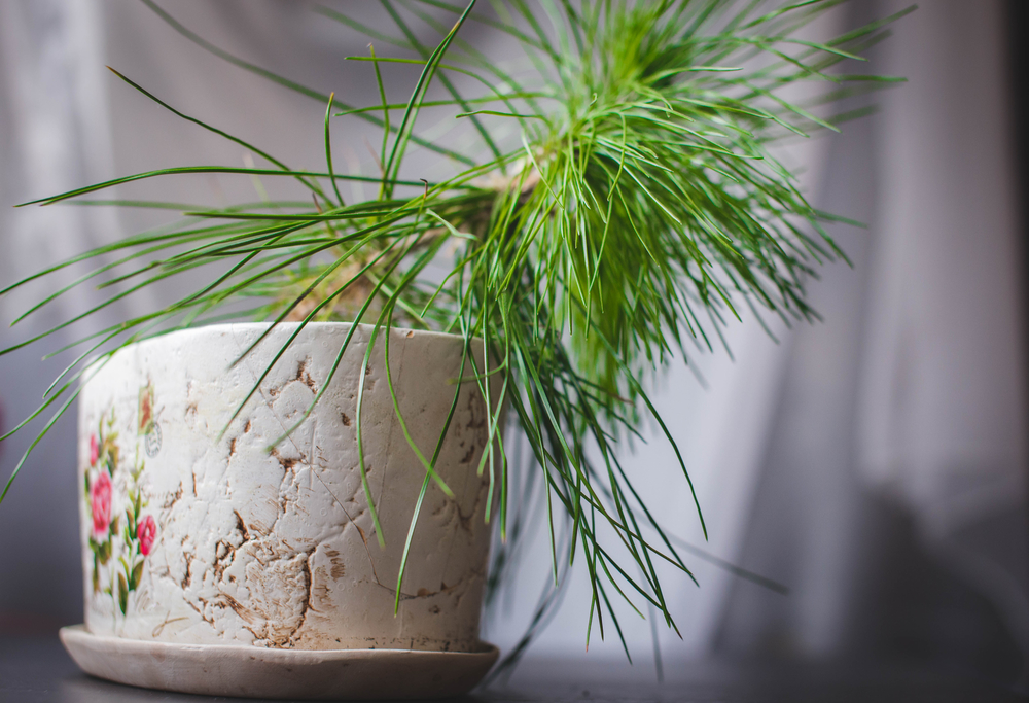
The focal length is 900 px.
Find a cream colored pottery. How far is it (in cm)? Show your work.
Location: (285, 496)
Edge pixels: (81, 484), (486, 502)
Size in pixels = √((486 − 81)² + (502 − 484)²) = 405 px
Physical size ≈ 13.5 cm
Depth = focal length × physical size / size in pixels = 900 × 13.5 / 405 = 30.0 cm
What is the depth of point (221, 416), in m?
0.30
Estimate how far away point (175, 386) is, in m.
0.31
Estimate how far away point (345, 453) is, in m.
0.29
